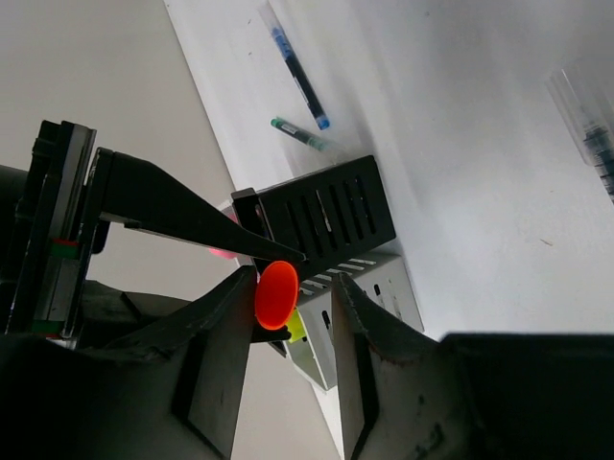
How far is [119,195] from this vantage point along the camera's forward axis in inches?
4.72

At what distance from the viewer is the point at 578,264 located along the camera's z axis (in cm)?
19.3

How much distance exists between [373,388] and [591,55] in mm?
177

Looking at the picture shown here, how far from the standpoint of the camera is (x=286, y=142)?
450mm

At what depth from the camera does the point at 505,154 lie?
0.21 m

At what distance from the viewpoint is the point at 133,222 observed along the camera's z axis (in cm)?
12.6

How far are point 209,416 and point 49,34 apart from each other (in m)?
0.77

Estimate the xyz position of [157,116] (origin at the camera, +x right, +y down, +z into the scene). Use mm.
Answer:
(-273, -214, 686)

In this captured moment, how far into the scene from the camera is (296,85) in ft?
1.25

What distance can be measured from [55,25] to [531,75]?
748 millimetres

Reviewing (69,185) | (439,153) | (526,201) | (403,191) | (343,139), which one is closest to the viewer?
(69,185)

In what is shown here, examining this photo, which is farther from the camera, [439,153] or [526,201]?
[439,153]

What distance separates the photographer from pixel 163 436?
6.5cm

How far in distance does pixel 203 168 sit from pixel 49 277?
24.79 inches

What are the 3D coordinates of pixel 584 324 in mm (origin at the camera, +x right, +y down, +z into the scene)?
(150, 49, 202)

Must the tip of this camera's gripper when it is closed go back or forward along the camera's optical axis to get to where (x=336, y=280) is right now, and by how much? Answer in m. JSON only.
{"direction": "back", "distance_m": 0.023}

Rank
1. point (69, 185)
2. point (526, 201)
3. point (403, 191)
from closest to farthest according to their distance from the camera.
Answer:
point (69, 185), point (526, 201), point (403, 191)

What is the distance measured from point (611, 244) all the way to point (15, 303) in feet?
0.78

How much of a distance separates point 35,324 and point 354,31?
26.7 cm

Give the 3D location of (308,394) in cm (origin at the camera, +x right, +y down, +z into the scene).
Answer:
(0.3, 33.0, 76.8)

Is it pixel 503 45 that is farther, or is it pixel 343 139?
pixel 343 139

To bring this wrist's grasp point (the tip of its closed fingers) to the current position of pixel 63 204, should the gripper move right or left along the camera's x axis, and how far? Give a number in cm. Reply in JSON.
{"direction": "left", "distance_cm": 6.9}

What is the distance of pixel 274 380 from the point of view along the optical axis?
2.430 ft

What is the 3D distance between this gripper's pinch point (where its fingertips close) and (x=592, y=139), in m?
0.15

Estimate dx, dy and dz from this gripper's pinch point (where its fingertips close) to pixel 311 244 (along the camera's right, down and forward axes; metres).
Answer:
(0.009, -0.008, 0.137)

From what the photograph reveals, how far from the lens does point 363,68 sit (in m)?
0.28

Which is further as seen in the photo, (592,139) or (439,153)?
(439,153)
